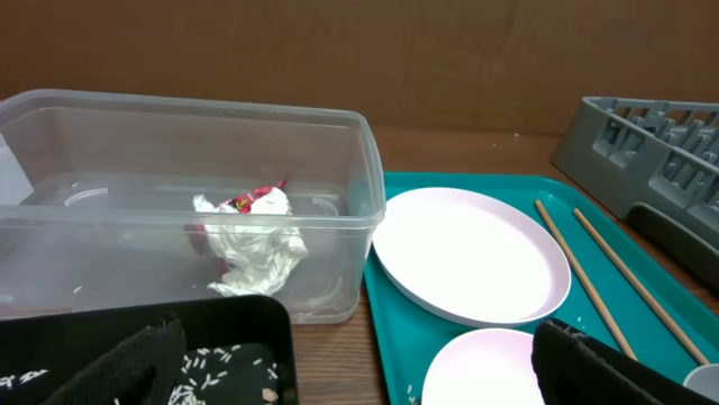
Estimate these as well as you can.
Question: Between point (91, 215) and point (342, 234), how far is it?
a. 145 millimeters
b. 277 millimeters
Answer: a.

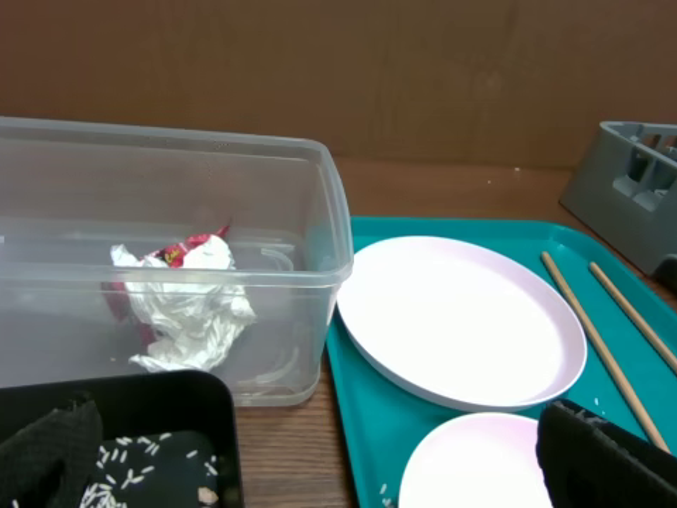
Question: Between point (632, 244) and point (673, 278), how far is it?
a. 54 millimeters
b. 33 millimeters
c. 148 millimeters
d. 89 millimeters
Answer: a.

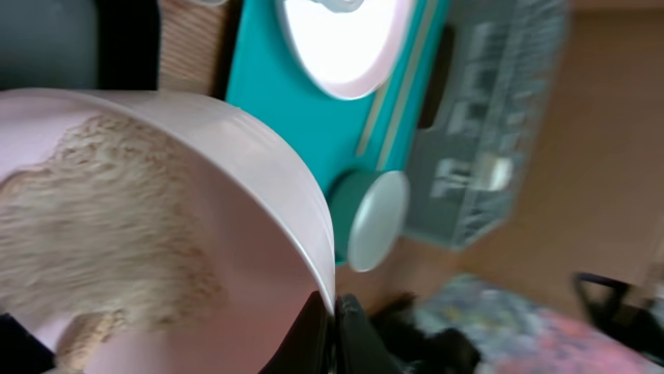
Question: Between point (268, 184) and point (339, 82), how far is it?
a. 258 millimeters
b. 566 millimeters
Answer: a.

